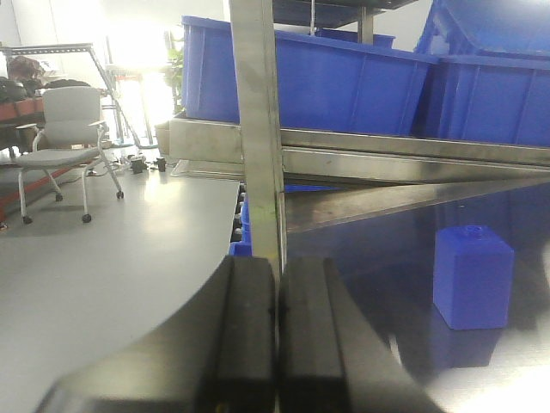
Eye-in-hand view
Question: How much extra distance from the camera does the point at (172, 298) have compared with the point at (266, 83)? A rough figure will do.
Answer: 44 inches

Question: Range to the point at (401, 57)? A rough figure will do.
Answer: 30 inches

Question: I'd like the distance from the camera to the point at (526, 386). A rough figure will do.
Answer: 11 inches

Question: Please tell me the depth of the point at (157, 232) as seen from the camera. A rough figure will do.
Answer: 96 inches

Question: Estimate depth: the point at (472, 296). A rough figure will do.
Answer: 13 inches

Question: How far does the point at (251, 182) lie from the point of view of this shot? A rough figure will do.
Answer: 27 inches

